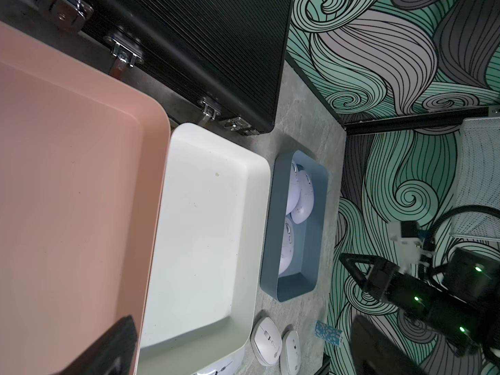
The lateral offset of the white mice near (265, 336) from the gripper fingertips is 4.4cm to the right.
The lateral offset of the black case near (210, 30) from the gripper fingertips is 3.2cm to the left.
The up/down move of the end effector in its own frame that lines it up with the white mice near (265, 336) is 32.9cm down.
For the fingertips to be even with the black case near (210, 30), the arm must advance 22.1cm.
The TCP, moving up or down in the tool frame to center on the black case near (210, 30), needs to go 12.1cm up.
